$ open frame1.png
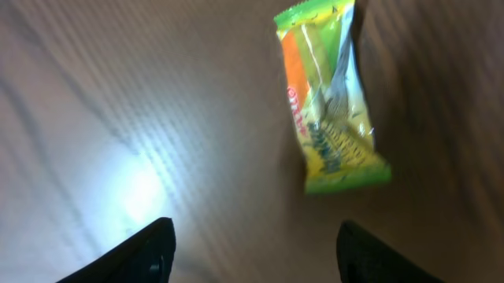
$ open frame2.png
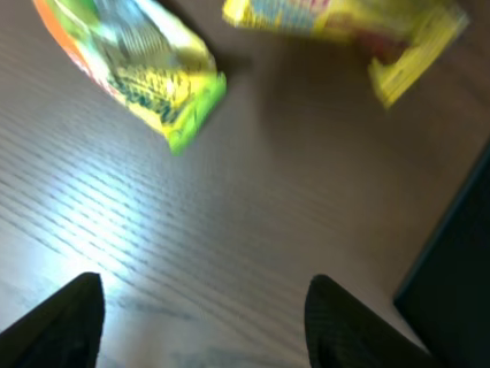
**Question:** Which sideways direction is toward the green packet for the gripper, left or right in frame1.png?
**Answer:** right

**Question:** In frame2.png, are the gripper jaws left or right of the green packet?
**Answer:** right

